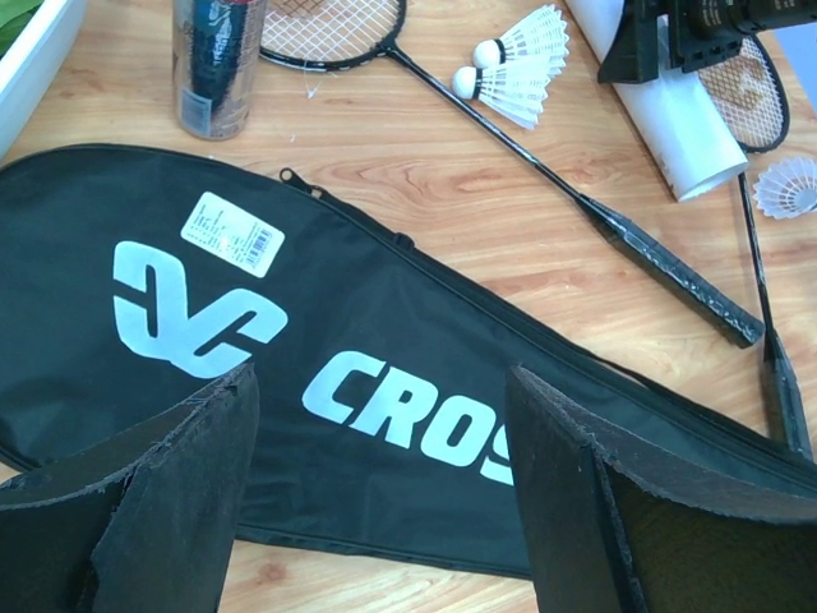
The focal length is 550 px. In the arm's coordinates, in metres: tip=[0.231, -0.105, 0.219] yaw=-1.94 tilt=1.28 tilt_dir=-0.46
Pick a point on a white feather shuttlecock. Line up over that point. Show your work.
White feather shuttlecock: at (508, 86)
Spot straight below the gripper: (276, 461)
Gap right in the image: about 0.165 m
Gap up in the image: about 0.310 m
Image right, in the arm's axes = (cos(yaw), sin(yaw)) = (cos(-1.94), sin(-1.94)) = (-0.361, -0.933)
Image up, in the arm's axes = (-sin(yaw), cos(yaw)) = (0.933, -0.361)
Move = gap right * image right + gap up * image up = 0.165 * (-0.361, -0.933) + 0.310 * (0.933, -0.361) = (0.230, -0.266) m
Target = tip + move = (0.231, -0.105) + (0.230, -0.266) = (0.461, -0.371) m
Length of the move = sqrt(0.230^2 + (-0.266)^2) = 0.352 m
Lined up before the move (within 0.02 m)? 0.352 >= 0.02, so no
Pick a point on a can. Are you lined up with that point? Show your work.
Can: at (230, 44)
Spot straight below the gripper: (276, 461)
Gap right in the image: about -0.057 m
Gap up in the image: about 0.222 m
Image right, in the arm's axes = (cos(yaw), sin(yaw)) = (cos(-1.94), sin(-1.94)) = (-0.361, -0.933)
Image up, in the arm's axes = (-sin(yaw), cos(yaw)) = (0.933, -0.361)
Move = gap right * image right + gap up * image up = -0.057 * (-0.361, -0.933) + 0.222 * (0.933, -0.361) = (0.228, -0.027) m
Target = tip + move = (0.231, -0.105) + (0.228, -0.027) = (0.459, -0.132) m
Length of the move = sqrt(0.228^2 + (-0.027)^2) = 0.230 m
Lined up (within 0.02 m)? 0.230 >= 0.02, so no
